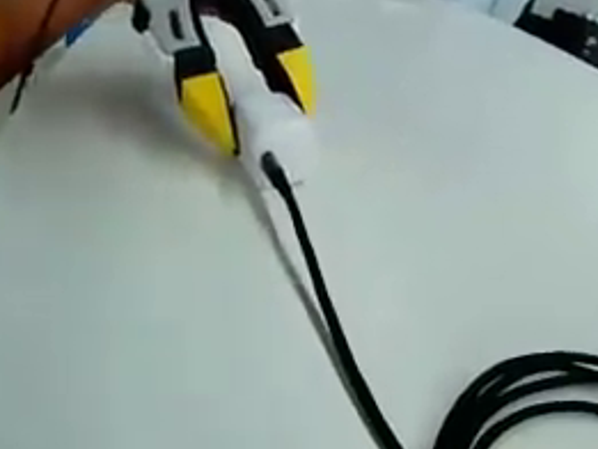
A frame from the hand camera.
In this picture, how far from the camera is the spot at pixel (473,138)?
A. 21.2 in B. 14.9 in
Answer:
B.
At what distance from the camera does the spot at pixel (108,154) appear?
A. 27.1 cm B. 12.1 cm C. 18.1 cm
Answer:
A.
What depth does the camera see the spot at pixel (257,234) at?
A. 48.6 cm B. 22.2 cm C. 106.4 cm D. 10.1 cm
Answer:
B.
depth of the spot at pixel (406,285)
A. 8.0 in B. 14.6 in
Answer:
A.
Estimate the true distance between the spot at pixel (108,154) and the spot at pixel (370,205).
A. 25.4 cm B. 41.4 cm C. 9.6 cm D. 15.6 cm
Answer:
D.
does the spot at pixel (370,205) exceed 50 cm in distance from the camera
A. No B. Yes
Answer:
A.
